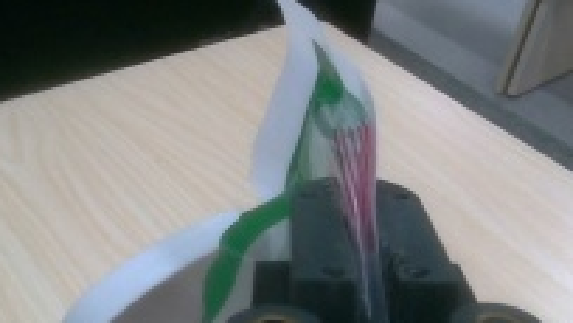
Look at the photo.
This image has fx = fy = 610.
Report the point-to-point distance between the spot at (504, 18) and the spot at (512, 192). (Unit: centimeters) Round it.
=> About 196 centimetres, straight-line.
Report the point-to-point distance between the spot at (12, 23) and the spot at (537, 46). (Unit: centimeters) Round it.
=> About 148 centimetres, straight-line.
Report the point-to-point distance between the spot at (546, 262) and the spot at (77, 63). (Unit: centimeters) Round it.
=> About 74 centimetres, straight-line.
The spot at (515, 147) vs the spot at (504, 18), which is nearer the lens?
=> the spot at (515, 147)
